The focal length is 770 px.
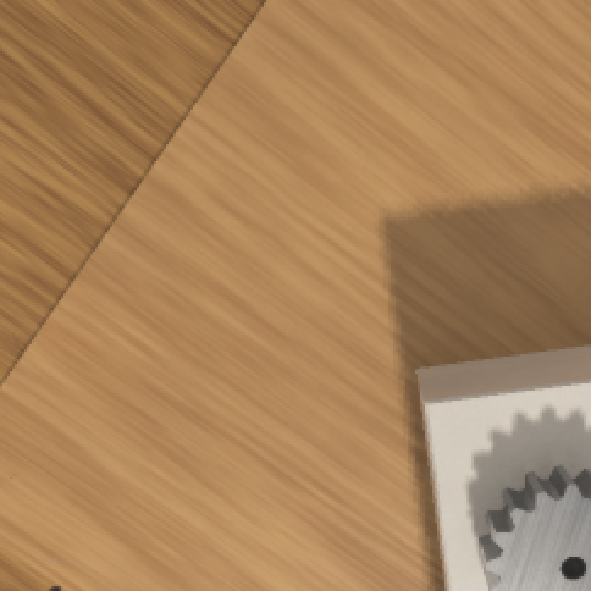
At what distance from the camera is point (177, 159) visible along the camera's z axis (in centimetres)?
22.7

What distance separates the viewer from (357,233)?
0.224 meters

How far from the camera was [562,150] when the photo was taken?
21.4 cm

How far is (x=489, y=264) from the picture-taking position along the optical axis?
0.220 m

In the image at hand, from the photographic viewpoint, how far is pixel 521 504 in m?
0.175

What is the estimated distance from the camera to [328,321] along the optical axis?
22.7 cm

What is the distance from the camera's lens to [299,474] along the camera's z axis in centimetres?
23.3
